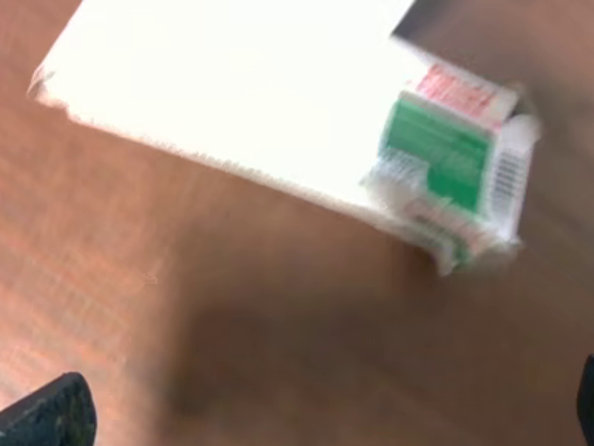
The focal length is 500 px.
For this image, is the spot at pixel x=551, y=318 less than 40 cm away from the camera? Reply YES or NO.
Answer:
YES.
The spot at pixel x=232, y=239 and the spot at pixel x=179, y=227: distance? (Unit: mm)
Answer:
15 mm.
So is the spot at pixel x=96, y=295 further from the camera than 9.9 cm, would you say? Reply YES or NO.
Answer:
YES.
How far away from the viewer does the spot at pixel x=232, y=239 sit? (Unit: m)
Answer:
0.149 m.
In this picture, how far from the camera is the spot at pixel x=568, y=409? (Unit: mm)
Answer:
160 mm.
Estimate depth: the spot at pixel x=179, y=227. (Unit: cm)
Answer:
14.7 cm.
